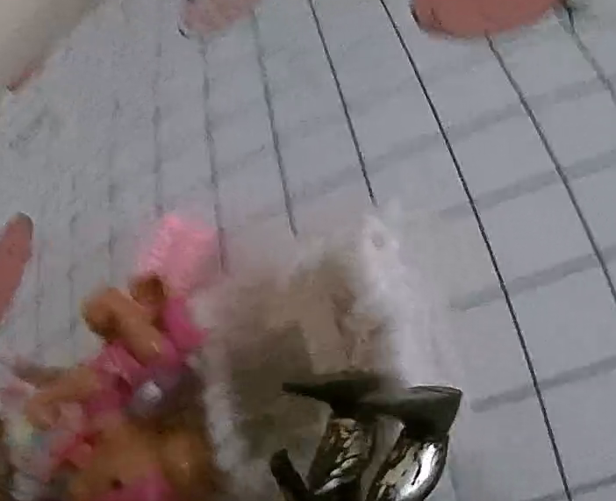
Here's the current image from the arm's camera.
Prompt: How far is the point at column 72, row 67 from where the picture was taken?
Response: I'd estimate 339 mm.

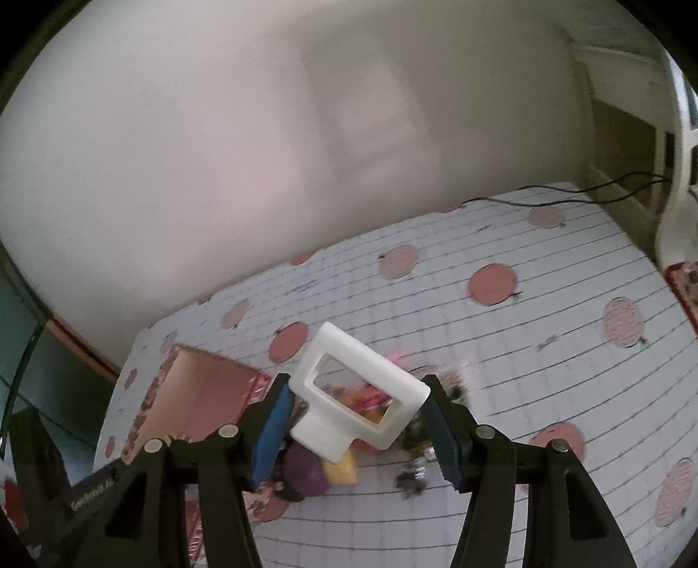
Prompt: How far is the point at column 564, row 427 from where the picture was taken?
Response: I'd estimate 157 mm.

